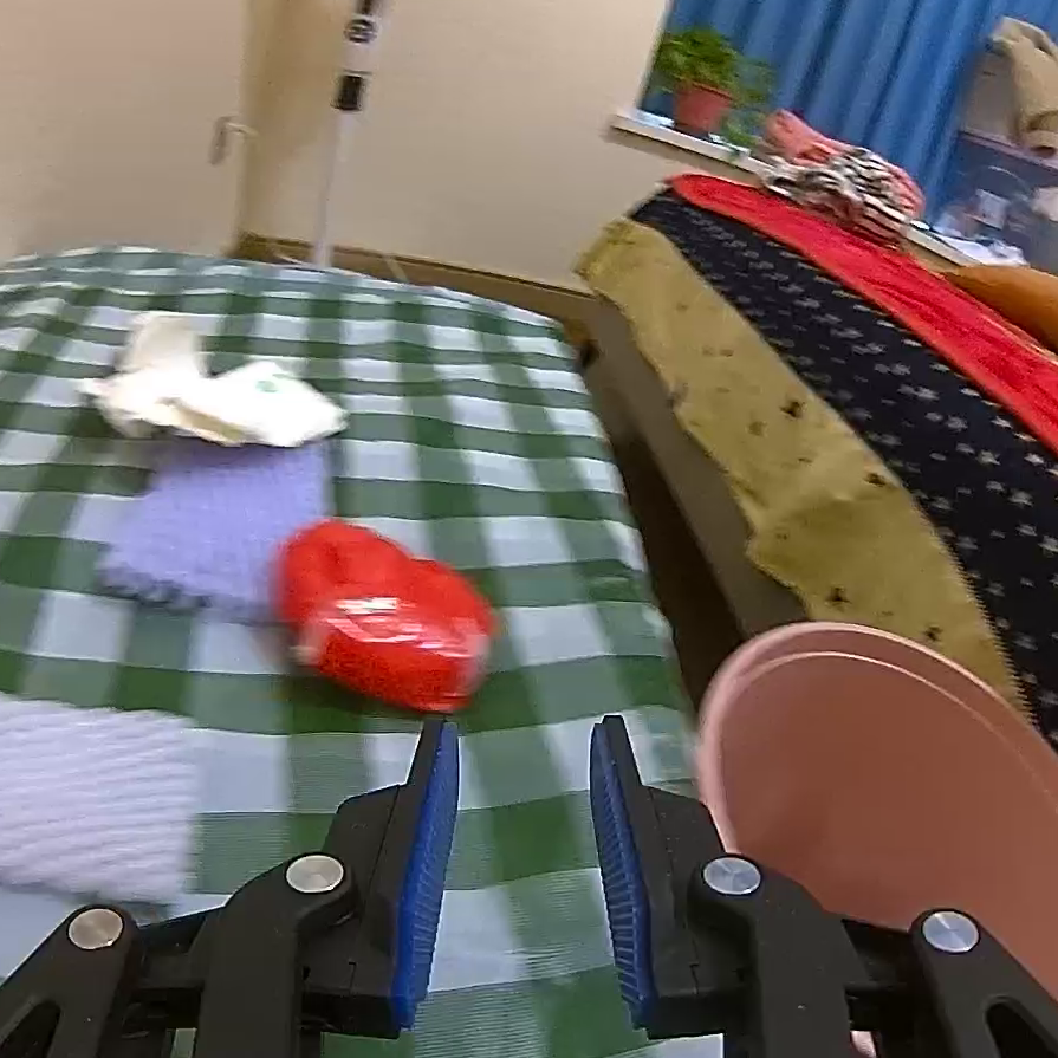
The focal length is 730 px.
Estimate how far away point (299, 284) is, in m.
0.50
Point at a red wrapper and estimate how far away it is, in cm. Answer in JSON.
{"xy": [390, 627], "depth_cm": 23.1}
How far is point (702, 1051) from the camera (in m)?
0.16
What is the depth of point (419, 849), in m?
0.09
